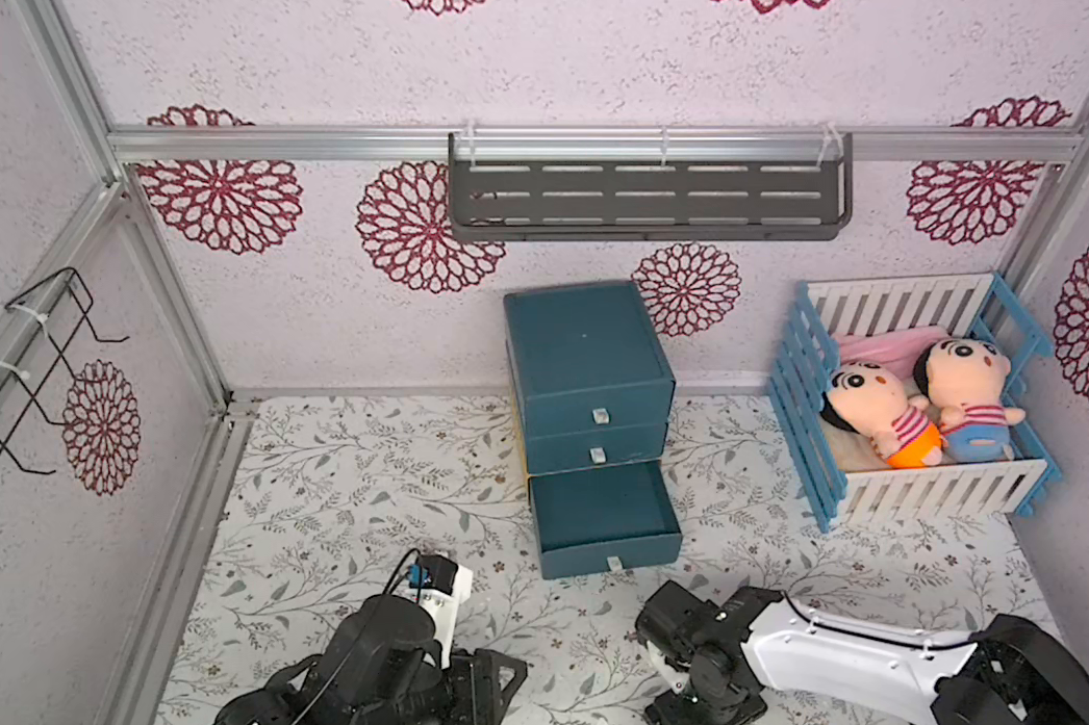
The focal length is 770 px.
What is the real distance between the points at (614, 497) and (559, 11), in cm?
61.5
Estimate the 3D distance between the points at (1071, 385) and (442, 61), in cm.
89.1
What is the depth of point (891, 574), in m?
1.033
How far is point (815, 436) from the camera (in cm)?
109.2
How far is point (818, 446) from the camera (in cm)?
107.5
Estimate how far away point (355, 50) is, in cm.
88.5
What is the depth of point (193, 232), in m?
1.063
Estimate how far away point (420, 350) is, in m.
1.225
